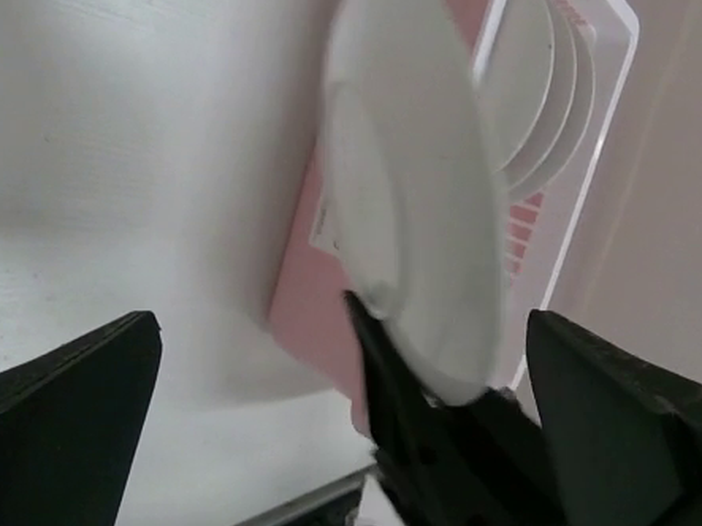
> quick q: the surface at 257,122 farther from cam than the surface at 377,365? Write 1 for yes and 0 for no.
1
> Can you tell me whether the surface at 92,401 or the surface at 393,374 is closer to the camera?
the surface at 92,401
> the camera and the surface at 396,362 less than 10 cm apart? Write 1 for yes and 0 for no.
0
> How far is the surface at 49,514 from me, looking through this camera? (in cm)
10.1 cm
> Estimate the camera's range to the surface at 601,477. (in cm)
10.3 cm
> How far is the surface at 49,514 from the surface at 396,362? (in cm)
16.9 cm
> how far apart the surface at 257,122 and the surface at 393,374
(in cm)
28.4 cm
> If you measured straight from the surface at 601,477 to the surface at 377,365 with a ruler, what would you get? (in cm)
16.4 cm
